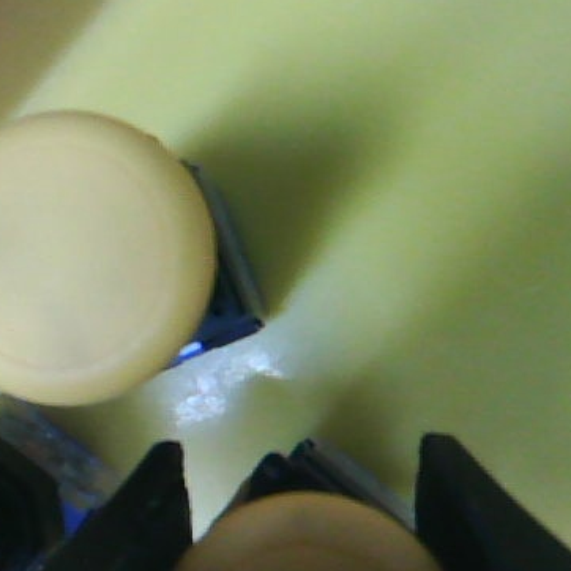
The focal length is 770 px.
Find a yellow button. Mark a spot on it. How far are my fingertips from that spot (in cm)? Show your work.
Where the fingertips would meet: pixel (319, 501), depth ≈ 11.7 cm
Yellow button: pixel (71, 250), depth ≈ 9.9 cm
Ahead = object depth - fingertip depth = 9.9 - 11.7 = -1.8 cm
Right of the fingertips ≈ -3.2 cm
Down from the fingertips ≈ -3.7 cm
Total distance = sqrt(ahead^2 + right^2 + down^2) = sqrt((-1.8)^2 + (-3.2)^2 + (-3.7)^2) = 5.2 cm
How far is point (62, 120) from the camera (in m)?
0.10
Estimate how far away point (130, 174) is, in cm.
10.0
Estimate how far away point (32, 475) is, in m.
0.15
